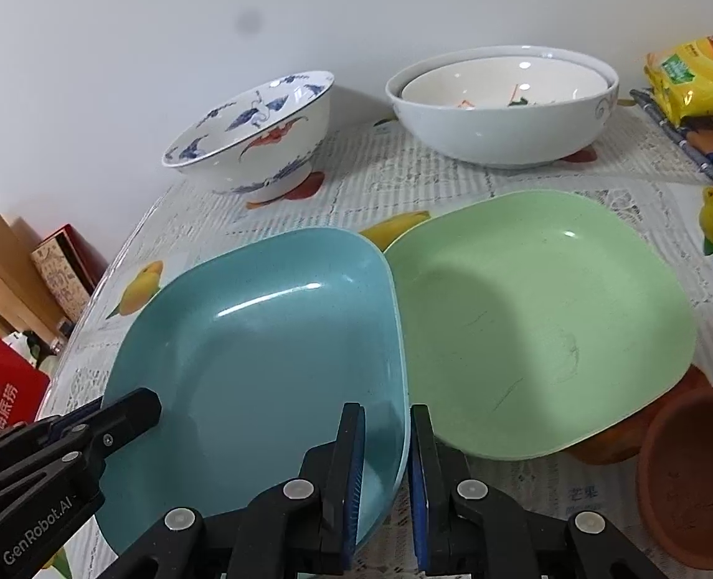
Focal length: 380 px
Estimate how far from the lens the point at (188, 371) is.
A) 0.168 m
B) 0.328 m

A

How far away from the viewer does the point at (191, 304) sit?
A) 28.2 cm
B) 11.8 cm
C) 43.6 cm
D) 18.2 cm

D

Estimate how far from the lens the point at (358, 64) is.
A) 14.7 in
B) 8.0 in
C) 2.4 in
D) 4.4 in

A

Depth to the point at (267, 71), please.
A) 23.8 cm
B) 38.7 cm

B

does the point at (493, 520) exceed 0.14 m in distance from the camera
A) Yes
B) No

B

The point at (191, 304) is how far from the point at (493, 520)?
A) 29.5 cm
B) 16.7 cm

B

